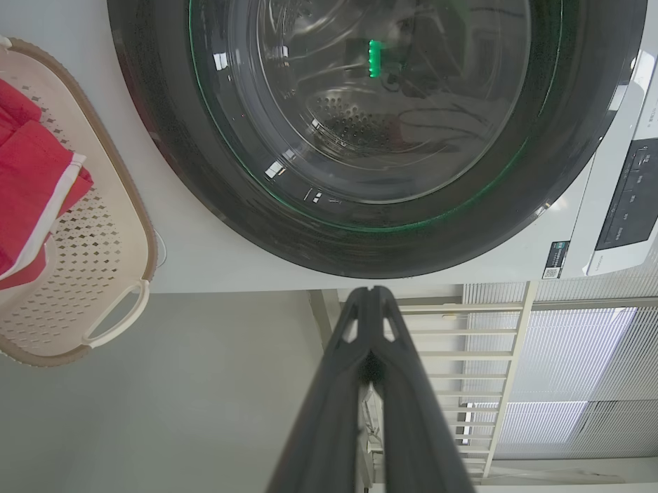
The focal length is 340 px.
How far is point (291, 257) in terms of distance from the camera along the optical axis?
0.45 metres

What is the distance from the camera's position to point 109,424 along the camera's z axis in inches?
24.11

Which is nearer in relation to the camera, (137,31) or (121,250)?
(137,31)

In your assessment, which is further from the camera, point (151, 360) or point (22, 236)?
point (151, 360)

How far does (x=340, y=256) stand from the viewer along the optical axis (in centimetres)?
44.8

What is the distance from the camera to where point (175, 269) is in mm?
524

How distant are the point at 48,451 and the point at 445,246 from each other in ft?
2.06

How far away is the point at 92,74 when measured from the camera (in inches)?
15.66

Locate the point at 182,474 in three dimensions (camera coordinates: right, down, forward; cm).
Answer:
(-33.4, 52.1, 78.4)

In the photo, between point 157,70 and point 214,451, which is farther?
point 214,451

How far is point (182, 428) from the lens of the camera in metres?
0.81

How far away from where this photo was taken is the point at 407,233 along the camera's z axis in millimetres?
433

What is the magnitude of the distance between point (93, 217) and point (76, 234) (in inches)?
1.32

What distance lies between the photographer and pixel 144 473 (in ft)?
2.21

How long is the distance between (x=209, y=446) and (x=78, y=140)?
809 millimetres

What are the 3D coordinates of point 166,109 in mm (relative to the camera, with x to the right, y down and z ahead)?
(-161, -137, 369)

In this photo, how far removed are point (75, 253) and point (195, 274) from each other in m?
0.14

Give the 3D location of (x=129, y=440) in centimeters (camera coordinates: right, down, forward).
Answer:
(-36.9, 36.2, 65.1)

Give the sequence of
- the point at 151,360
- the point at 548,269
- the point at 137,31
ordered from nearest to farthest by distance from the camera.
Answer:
1. the point at 137,31
2. the point at 548,269
3. the point at 151,360

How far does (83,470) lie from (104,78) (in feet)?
1.88

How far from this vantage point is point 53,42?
386mm

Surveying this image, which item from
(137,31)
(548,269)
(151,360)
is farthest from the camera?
(151,360)

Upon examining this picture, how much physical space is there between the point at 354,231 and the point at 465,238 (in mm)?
140
